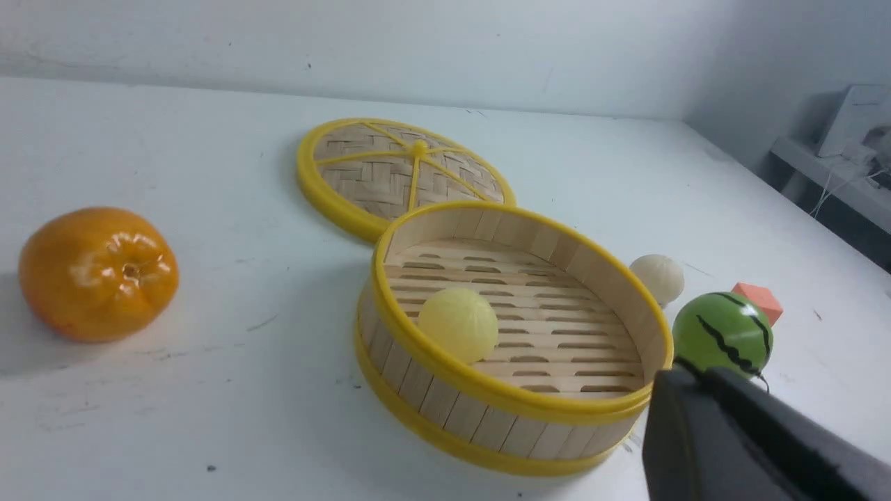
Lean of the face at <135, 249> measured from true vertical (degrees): 44
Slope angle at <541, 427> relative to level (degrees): 86
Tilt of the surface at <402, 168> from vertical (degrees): 79
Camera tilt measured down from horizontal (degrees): 33
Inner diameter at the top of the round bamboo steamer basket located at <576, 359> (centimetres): 21
